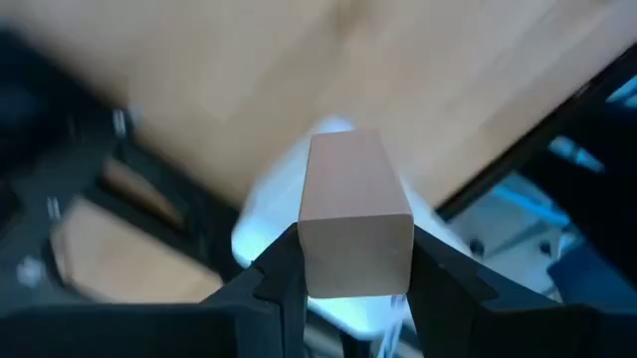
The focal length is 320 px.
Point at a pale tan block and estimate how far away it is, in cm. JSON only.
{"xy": [354, 217], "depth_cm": 8.5}
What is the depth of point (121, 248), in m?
0.339
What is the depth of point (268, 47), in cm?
27.7
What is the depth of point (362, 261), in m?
0.090
